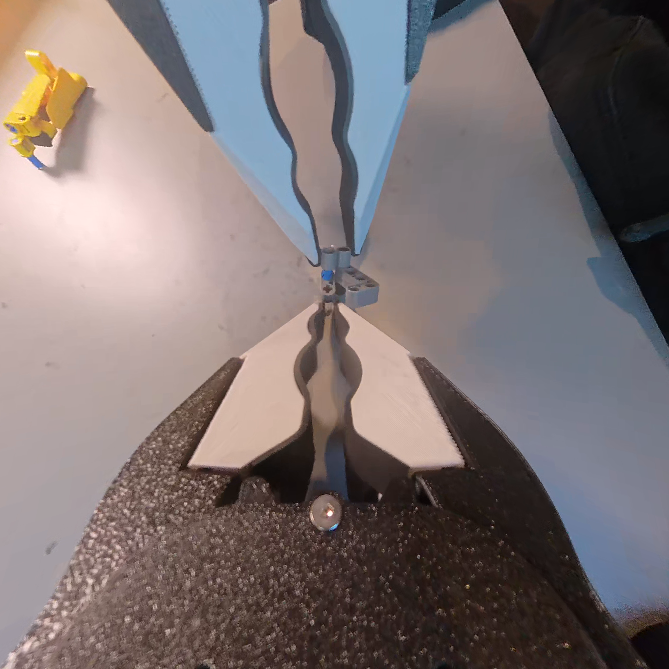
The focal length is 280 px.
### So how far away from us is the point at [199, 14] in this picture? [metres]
~0.073 m.

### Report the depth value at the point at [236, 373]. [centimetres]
~9.0 cm.

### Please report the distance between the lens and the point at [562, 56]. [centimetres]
~18.3 cm.

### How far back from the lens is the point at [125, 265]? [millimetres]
~163 mm.

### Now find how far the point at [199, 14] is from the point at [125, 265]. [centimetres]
~13.2 cm.

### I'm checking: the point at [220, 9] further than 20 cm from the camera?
Nope.

